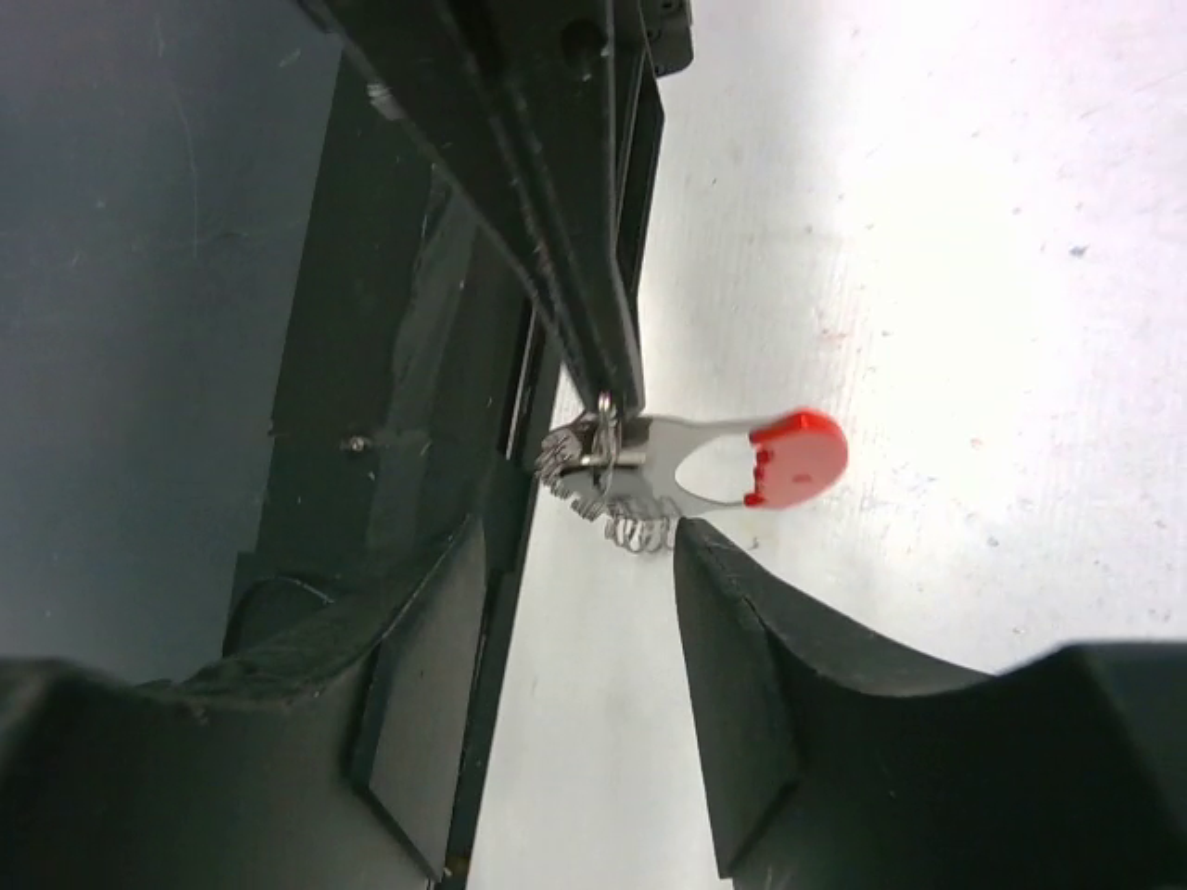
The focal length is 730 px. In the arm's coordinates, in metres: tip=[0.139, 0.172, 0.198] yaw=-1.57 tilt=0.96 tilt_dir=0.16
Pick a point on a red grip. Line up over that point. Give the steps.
Red grip: at (802, 453)
Where the gripper would land: (618, 525)
Gap right in the picture ~ 0.050 m
Gap up in the picture ~ 0.020 m
Picture right, in the arm's axes = (cos(yaw), sin(yaw)) = (cos(-1.57), sin(-1.57)) = (0.001, -1.000)
Picture up, in the arm's axes = (-sin(yaw), cos(yaw)) = (1.000, 0.001)
Move = gap right * picture right + gap up * picture up = 0.050 * (0.001, -1.000) + 0.020 * (1.000, 0.001) = (0.020, -0.050) m
Goal = tip + move = (0.139, 0.172) + (0.020, -0.050) = (0.159, 0.122) m
Length of the move = sqrt(0.020**2 + (-0.050)**2) = 0.054 m
Lined up to begin with (within 0.02 m)? 0.054 >= 0.02, so no
